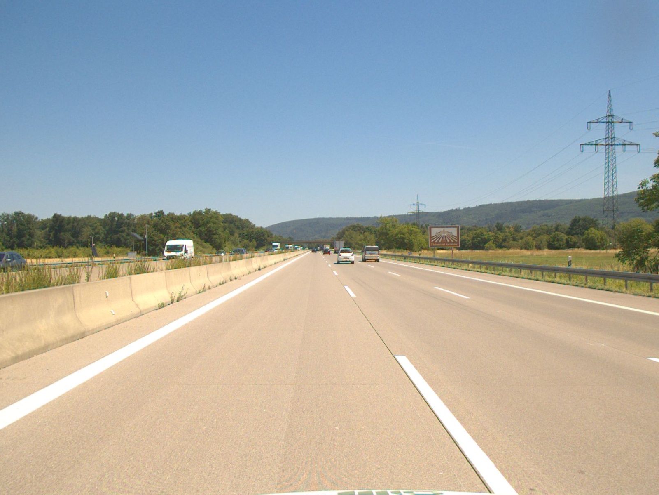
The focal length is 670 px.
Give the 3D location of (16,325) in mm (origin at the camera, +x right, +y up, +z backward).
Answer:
(-4249, -1012, -9225)

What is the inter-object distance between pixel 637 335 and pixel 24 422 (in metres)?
10.6

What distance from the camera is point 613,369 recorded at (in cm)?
866

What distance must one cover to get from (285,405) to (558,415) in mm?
2617

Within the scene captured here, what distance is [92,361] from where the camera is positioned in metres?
9.01

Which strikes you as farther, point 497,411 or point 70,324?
point 70,324

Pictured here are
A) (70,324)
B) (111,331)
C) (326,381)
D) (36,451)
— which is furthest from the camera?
(111,331)

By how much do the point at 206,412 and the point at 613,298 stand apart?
18.8 m

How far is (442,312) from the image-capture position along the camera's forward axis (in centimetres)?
1643

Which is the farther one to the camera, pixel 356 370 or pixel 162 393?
pixel 356 370

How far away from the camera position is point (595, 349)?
1046cm

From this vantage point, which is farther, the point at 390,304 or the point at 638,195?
the point at 638,195

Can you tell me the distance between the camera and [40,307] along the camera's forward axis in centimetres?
1005

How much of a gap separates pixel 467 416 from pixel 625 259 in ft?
132

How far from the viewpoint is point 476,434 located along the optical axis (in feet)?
18.4

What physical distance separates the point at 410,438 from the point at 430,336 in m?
6.46

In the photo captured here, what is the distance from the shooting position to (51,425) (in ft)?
19.2

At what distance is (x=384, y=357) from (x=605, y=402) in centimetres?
342

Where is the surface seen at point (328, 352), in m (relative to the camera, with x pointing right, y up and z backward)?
(-0.01, -1.50, -9.99)

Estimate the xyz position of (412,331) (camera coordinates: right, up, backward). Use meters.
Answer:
(1.59, -1.51, -12.61)

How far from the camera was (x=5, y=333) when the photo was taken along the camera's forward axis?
29.1 feet

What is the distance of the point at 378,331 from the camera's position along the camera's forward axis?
12643 mm

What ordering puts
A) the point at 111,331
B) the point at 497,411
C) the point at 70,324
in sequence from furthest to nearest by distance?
the point at 111,331 → the point at 70,324 → the point at 497,411
